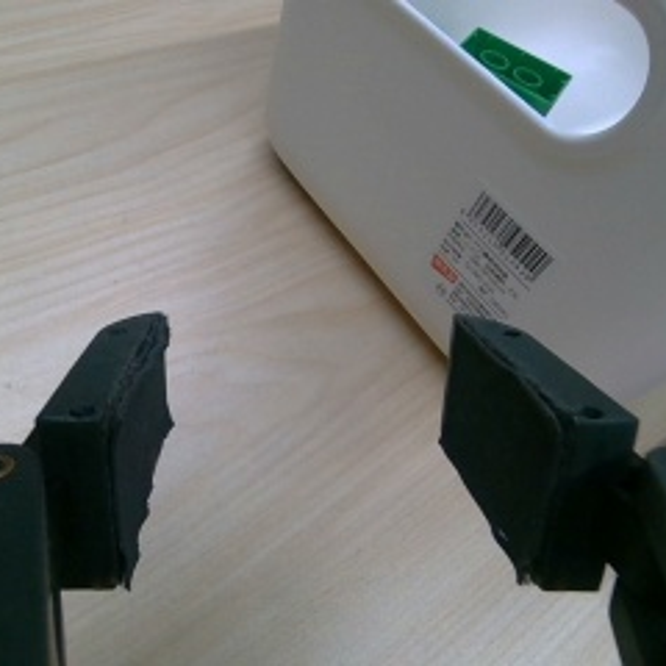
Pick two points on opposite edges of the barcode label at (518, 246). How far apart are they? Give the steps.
Actual span ≈ 2.4 cm
Edges: (475, 203), (543, 271)
Apparent span = √((543 - 475)² + (271 - 203)²) = 96 px
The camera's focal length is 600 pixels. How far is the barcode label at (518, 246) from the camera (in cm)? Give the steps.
Distance from the camera = focal length × actual span / apparent span = 600 × 2.4 / 96 = 15.0 cm
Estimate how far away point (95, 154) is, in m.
0.22
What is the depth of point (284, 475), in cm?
16.5
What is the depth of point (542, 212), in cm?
13.5
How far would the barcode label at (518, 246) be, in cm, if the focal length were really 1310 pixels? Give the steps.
Distance from the camera = focal length × actual span / apparent span = 1310 × 2.4 / 96 = 32.8 cm
